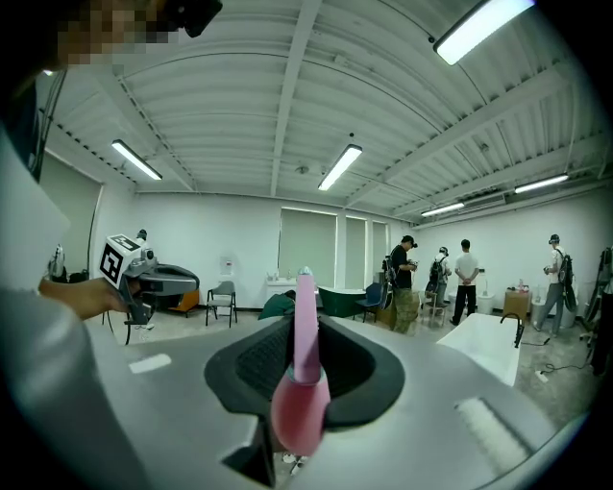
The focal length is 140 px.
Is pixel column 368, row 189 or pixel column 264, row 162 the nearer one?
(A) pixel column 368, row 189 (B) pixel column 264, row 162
(B) pixel column 264, row 162

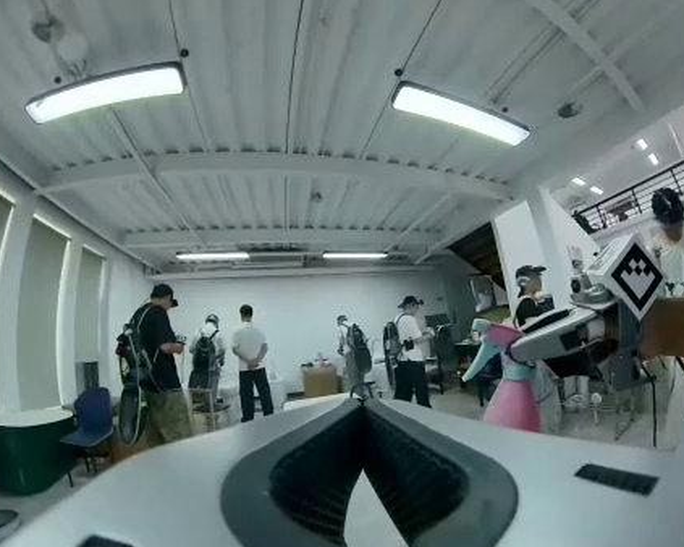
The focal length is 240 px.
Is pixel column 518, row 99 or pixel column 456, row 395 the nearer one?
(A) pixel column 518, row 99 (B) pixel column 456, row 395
(A) pixel column 518, row 99

